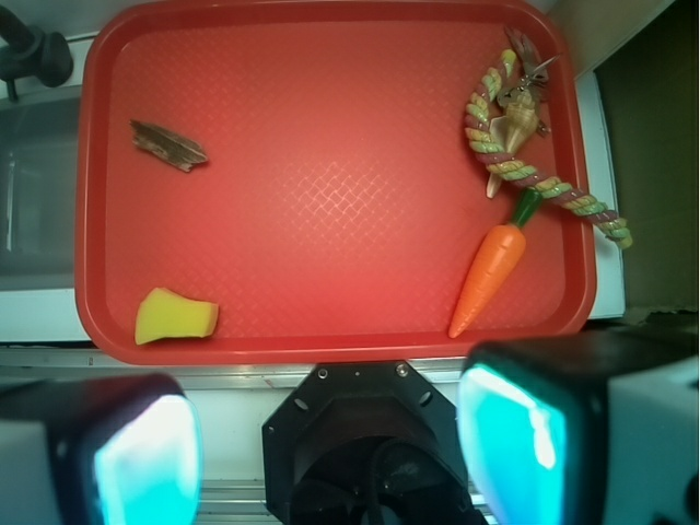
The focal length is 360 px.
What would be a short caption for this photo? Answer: Assorted items on a tray below a gripper
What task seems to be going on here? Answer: Possibly picking up or sorting objects
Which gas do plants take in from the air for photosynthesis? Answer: Carbon dioxide
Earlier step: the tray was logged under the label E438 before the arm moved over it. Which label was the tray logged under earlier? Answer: E438
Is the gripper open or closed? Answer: Open
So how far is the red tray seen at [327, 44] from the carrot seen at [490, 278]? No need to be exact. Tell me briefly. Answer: approx 24 centimetres
